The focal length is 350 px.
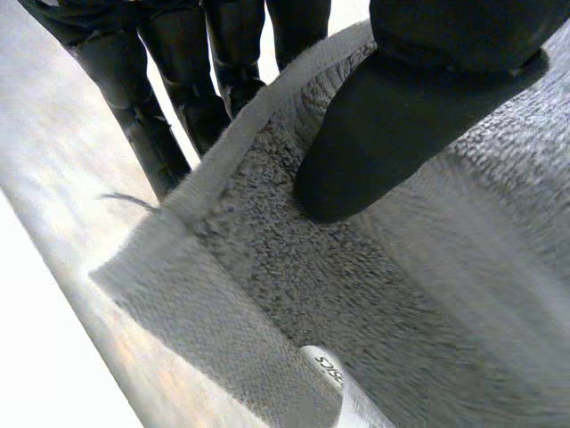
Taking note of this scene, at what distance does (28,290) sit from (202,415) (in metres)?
0.38

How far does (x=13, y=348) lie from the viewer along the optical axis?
1.786 feet

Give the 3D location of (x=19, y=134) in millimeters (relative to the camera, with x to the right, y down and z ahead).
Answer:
(-580, -180, 753)

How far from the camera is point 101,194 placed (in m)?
0.67

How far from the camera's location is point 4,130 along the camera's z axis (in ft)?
2.50

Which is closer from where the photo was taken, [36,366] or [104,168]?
[36,366]

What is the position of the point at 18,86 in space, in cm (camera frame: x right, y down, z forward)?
(-61.0, -29.7, 79.1)

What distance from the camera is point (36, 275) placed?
2.041ft

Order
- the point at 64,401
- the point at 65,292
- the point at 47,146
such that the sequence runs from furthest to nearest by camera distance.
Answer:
the point at 47,146 → the point at 65,292 → the point at 64,401

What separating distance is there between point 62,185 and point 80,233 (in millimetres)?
117

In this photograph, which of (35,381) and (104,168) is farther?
(104,168)

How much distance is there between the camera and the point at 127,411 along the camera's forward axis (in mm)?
543

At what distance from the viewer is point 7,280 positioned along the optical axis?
1.958 ft

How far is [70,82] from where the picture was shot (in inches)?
30.30

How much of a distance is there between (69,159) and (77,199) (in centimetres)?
9.7

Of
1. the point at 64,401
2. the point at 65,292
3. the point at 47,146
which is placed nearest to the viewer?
the point at 64,401

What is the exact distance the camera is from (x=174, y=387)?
521 millimetres

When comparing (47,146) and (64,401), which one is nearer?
(64,401)

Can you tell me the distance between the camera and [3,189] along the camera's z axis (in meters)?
0.71

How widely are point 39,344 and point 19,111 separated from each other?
52.6 centimetres

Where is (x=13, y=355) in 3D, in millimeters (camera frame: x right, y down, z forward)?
(-423, 215, 540)

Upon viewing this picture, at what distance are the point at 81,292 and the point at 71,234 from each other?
4.65 inches

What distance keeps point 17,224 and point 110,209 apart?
18.7 centimetres
